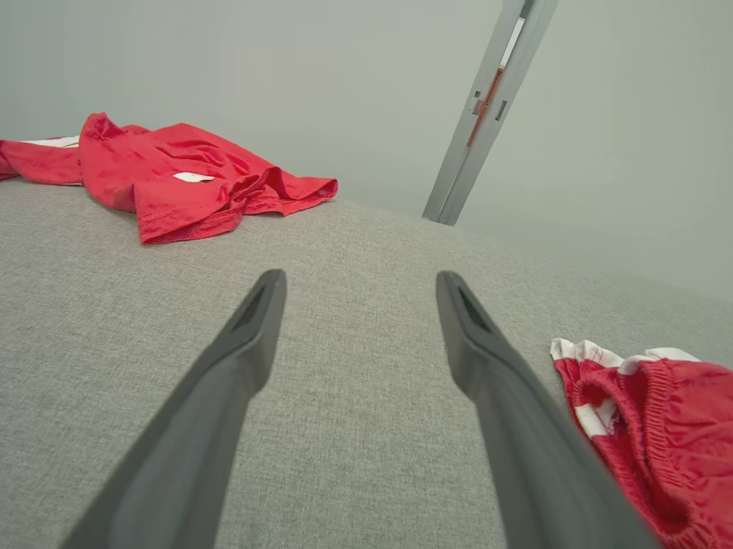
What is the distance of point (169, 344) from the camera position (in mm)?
216

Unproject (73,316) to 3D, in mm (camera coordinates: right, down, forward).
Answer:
(-177, 25, 213)

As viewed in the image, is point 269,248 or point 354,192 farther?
point 354,192

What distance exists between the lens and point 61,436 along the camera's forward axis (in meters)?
0.165

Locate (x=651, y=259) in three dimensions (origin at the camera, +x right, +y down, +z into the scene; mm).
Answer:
(633, -34, 840)

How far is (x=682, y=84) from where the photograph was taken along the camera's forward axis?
63.8 centimetres

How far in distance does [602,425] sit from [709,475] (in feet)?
0.194

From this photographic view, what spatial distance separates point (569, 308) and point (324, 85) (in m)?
0.542

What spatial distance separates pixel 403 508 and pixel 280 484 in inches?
2.42

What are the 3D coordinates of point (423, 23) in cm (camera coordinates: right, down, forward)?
(9.3, -41.5, 59.5)

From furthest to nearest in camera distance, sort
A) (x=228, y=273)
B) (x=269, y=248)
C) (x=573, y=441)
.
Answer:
(x=269, y=248) → (x=228, y=273) → (x=573, y=441)

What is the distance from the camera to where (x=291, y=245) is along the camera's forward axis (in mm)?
329

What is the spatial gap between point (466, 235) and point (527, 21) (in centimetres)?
40.8

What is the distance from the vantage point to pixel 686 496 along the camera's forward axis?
0.200 meters

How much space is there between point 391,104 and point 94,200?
519mm

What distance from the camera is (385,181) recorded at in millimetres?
753

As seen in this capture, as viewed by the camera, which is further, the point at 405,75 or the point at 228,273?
the point at 405,75

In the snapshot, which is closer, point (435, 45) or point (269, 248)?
point (269, 248)

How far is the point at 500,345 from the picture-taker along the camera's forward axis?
8.1 cm

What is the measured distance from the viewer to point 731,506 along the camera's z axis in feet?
0.678

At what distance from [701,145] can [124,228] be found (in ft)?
3.096

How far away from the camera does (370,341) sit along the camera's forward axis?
0.260m

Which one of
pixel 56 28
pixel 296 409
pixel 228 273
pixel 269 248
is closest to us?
pixel 296 409
